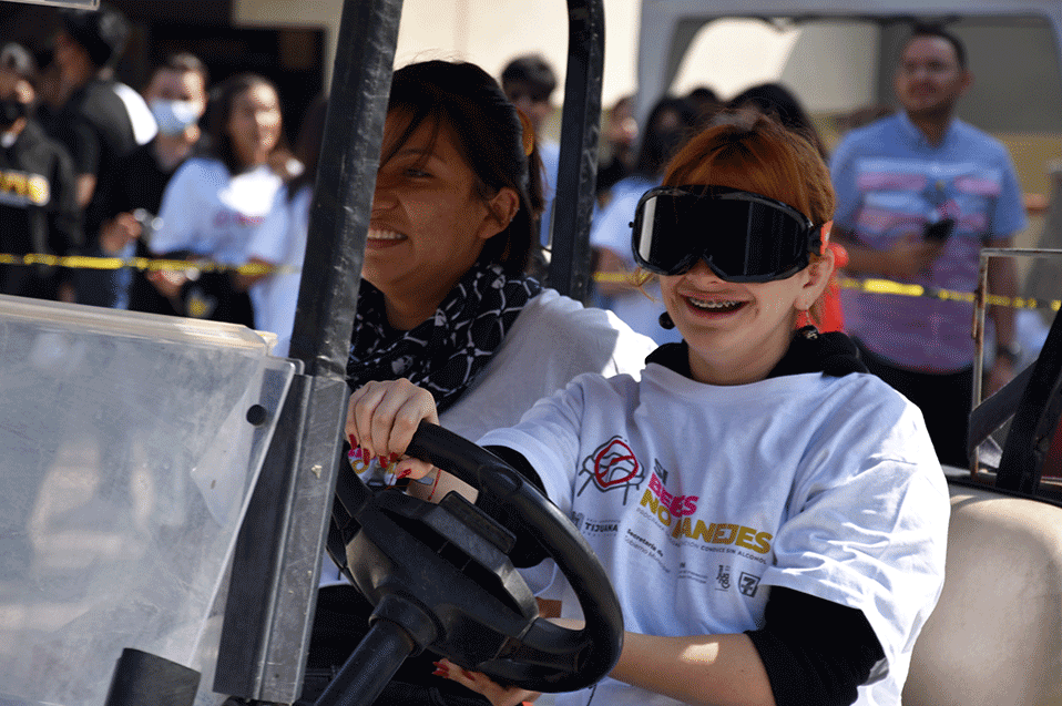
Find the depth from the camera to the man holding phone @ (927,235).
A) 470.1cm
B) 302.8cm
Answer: A)
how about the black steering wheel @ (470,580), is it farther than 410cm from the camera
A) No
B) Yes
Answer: A)
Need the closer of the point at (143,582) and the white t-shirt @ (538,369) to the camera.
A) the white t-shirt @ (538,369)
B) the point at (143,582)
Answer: B)
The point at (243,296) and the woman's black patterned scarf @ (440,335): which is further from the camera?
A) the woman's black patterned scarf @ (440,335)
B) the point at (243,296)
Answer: B)
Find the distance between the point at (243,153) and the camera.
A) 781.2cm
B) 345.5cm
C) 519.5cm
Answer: C)
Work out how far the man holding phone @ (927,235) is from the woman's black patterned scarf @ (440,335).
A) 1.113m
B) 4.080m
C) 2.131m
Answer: C)
